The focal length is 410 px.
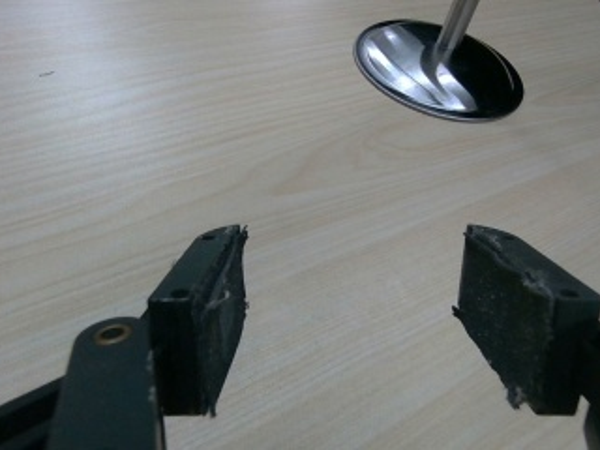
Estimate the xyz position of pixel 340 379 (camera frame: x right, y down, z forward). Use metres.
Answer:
(0.018, 0.066, 0.173)

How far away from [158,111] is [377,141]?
145 mm

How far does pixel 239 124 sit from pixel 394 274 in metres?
0.139

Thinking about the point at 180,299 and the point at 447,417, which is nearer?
the point at 180,299

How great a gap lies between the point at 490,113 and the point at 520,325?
27.9cm

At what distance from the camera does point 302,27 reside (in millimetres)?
361

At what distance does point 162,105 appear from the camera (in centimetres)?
26.5

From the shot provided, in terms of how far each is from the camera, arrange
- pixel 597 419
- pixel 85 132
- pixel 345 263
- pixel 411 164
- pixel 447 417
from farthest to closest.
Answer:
pixel 411 164 → pixel 85 132 → pixel 345 263 → pixel 447 417 → pixel 597 419

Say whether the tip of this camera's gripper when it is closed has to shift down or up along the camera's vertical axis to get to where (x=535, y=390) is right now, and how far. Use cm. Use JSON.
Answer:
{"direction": "down", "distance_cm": 2.3}

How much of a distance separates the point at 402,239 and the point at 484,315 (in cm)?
14.2

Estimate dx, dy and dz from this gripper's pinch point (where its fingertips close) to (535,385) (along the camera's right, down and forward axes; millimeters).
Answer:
(26, 22, -42)

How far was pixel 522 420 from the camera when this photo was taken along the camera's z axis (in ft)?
0.566

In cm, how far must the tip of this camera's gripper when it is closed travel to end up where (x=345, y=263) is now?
10.0

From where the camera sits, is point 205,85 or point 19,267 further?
point 205,85

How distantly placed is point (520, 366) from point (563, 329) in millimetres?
13

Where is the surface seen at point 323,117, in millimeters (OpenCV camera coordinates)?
(17, -76, 284)

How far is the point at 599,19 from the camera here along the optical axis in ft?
1.600

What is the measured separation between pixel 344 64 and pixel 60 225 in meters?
0.241

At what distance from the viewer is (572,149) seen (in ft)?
1.006

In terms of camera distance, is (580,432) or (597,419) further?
(580,432)

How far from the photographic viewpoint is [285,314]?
7.42 inches

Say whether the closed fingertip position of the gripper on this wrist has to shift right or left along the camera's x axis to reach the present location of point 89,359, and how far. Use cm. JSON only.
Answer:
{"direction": "left", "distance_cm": 4.8}

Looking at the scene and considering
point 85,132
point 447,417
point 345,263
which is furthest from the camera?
point 85,132

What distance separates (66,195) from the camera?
21.0 cm

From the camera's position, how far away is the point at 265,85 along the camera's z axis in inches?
11.70

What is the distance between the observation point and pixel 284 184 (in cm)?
23.8

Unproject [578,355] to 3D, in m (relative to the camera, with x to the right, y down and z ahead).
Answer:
(0.047, 0.022, 0.065)
